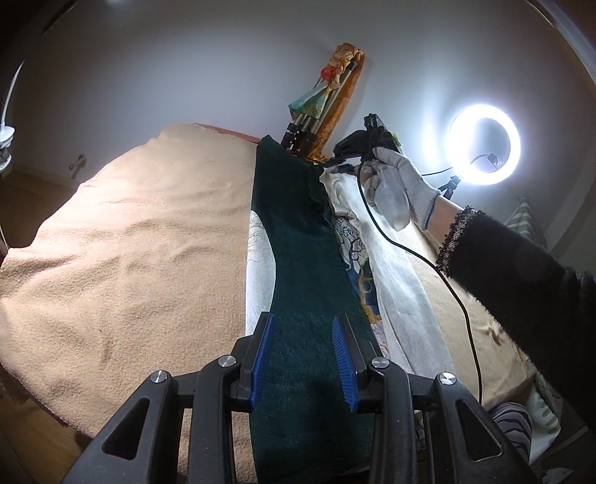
Q1. If you measured from the camera, would the beige blanket at (130, 242) or the spot at pixel (301, 61) be closer?
A1. The beige blanket at (130, 242).

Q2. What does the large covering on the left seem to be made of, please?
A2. Soft, fleecy fabric

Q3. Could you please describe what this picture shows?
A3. A gripper with two jaws points towards a surface covered with fabrics, while a gloved hand holds a dark device with a cable near a glowing ring light.

Q4. Depth to the spot at pixel (173, 268), please. Write numbers in words.
A4. Seventeen centimetres.

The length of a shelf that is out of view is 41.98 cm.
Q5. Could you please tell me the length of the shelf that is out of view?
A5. 41.98 cm

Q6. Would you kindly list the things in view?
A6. There are black gripper jaws with blue pads, a beige blanket, dark green and white fabrics, a gloved hand, a black cable, a ring light and a colourful doll-like figure.

Q7. Find the distance between the spot at pixel (149, 181) and the camera. Write numbers in words.
A7. Twenty-three centimetres.

